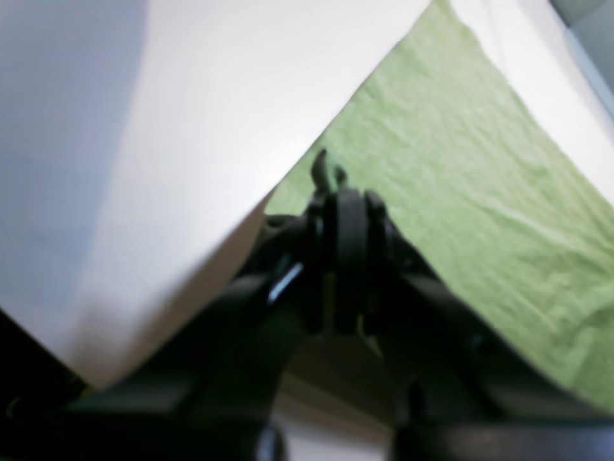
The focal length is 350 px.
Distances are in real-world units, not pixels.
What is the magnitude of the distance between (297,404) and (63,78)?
21.8cm

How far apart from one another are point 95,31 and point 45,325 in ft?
0.556

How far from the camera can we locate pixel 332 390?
0.201 metres

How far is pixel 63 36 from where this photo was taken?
20.7 centimetres

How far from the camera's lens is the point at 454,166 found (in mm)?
305

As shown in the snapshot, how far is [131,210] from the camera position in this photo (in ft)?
0.630

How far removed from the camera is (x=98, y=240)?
7.11 inches

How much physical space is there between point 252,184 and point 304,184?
35mm

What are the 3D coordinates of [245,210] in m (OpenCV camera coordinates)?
(-0.038, -0.012, 0.220)

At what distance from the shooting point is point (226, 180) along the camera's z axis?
22.1 centimetres

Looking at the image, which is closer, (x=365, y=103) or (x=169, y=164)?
(x=169, y=164)

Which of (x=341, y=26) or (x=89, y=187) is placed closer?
(x=89, y=187)

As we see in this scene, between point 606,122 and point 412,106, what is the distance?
0.446 metres

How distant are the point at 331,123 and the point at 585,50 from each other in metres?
0.547

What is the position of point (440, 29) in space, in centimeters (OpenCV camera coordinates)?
(15.0, -22.5, 37.6)

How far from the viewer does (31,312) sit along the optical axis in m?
0.160

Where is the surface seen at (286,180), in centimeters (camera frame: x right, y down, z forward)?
(-1.3, -3.4, 23.8)

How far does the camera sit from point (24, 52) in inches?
7.67

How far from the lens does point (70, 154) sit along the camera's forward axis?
18.8cm

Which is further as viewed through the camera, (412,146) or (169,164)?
(412,146)
